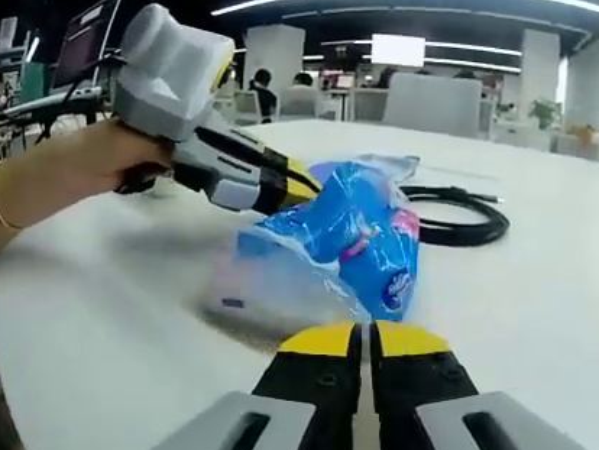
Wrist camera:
Question: Any idea how far pixel 187,146 is from pixel 549,142? Report lengths in centimetres.
Answer: About 325 centimeters.

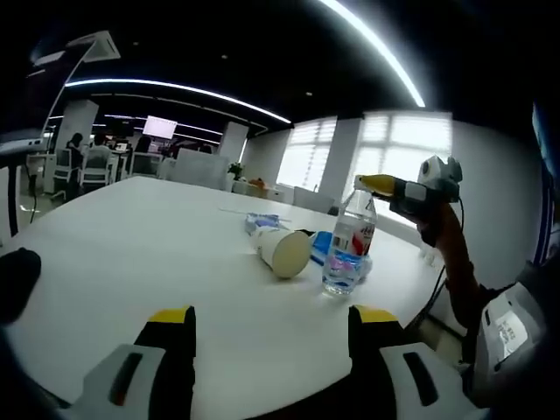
Question: Any idea how far pixel 206,346 is from pixel 209,280? Report lengths in centimetres.
Answer: About 10 centimeters.

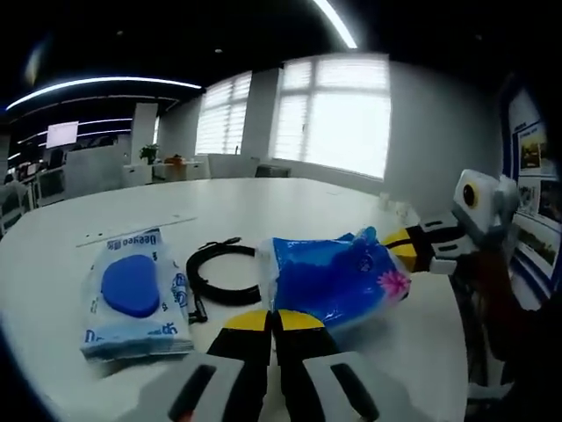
Question: Any idea how far pixel 319,330 is from pixel 291,109? Report lengths in centimetres.
Answer: About 272 centimeters.

